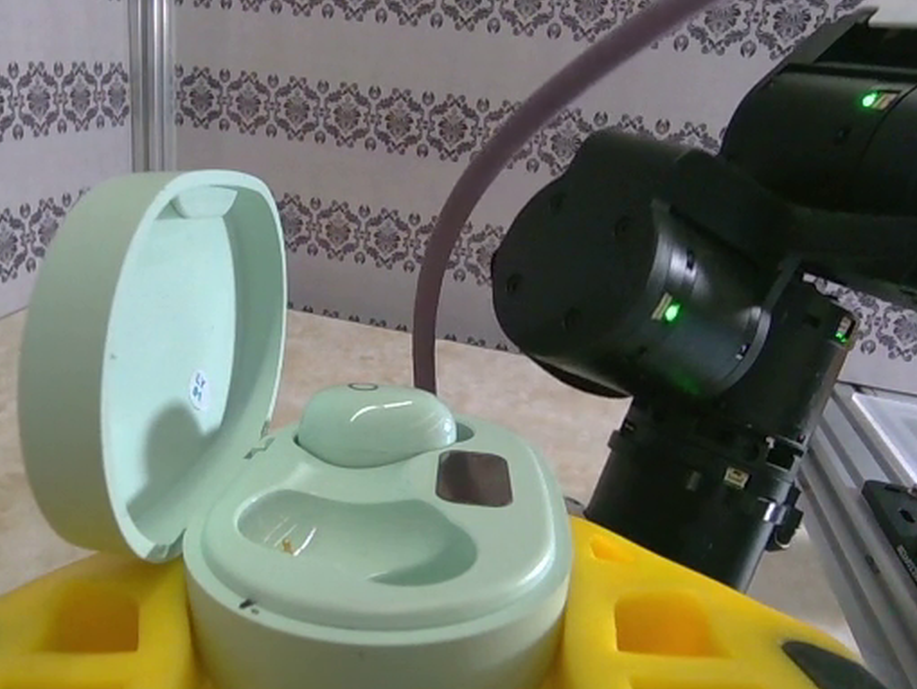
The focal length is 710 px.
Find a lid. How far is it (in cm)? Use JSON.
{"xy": [155, 324], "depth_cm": 8.2}
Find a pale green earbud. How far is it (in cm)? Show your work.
Location: (362, 423)
Edge pixels: (299, 425), (455, 425)
Size in pixels = 455 - 299 = 156 px
True size ≈ 2.1 cm
Distance = focal length · true size / size in pixels = 710 · 2.1 / 156 = 9.6 cm
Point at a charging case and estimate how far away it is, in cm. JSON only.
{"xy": [371, 596], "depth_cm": 5.9}
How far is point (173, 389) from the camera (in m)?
0.088
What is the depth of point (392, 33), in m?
0.741
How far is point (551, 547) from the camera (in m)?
0.068
